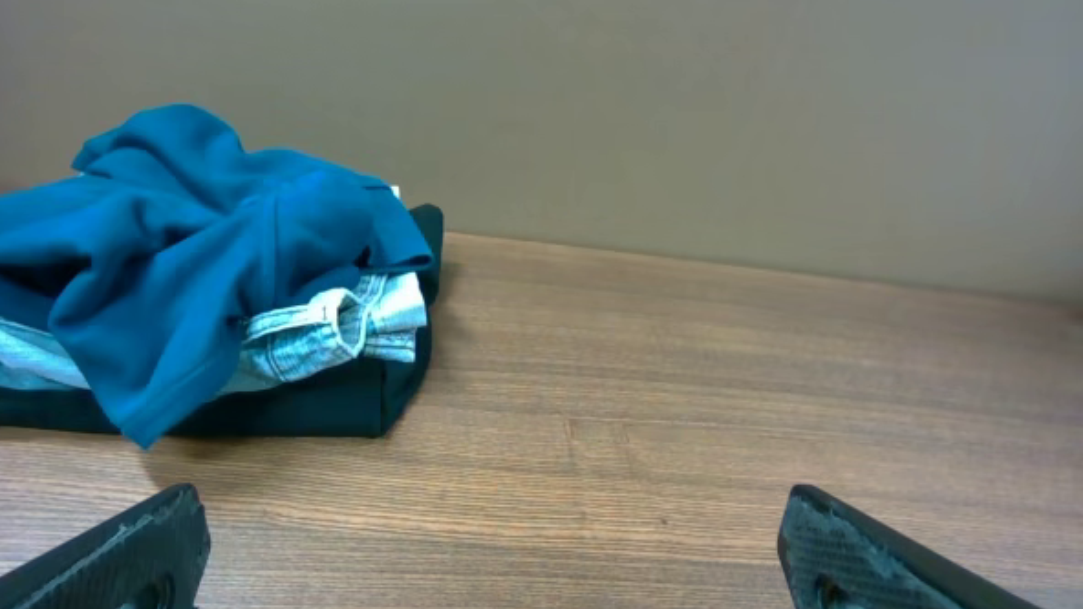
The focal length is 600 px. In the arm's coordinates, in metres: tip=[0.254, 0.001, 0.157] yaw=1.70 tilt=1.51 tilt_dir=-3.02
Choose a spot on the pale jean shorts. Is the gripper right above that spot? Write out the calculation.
Pale jean shorts: at (324, 322)
Where the gripper would land: below the picture
Error right in the picture ≈ -0.077 m
Error up in the picture ≈ 0.193 m
Picture right, in the arm's axes = (cos(yaw), sin(yaw)) = (cos(1.70), sin(1.70)) = (-0.129, 0.992)
Picture up, in the arm's axes = (-sin(yaw), cos(yaw)) = (-0.992, -0.129)
Move = error right × picture right + error up × picture up = -0.077 × (-0.129, 0.992) + 0.193 × (-0.992, -0.129) = (-0.182, -0.101) m
Target = tip + move = (0.254, 0.001) + (-0.182, -0.101) = (0.072, -0.100) m
Distance to move = √((-0.182)² + (-0.101)²) = 0.208 m
Lined up (within 0.02 m)? 0.208 ≥ 0.02, so no
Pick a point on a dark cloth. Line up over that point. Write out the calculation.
Dark cloth: at (352, 405)
Where the gripper would land: below the picture
Error right in the picture ≈ -0.063 m
Error up in the picture ≈ 0.200 m
Picture right, in the arm's axes = (cos(yaw), sin(yaw)) = (cos(1.70), sin(1.70)) = (-0.129, 0.992)
Picture up, in the arm's axes = (-sin(yaw), cos(yaw)) = (-0.992, -0.129)
Move = error right × picture right + error up × picture up = -0.063 × (-0.129, 0.992) + 0.200 × (-0.992, -0.129) = (-0.190, -0.088) m
Target = tip + move = (0.254, 0.001) + (-0.190, -0.088) = (0.064, -0.087) m
Distance to move = √((-0.190)² + (-0.088)²) = 0.209 m
Lined up already (within 0.02 m)? 0.209 ≥ 0.02, so no
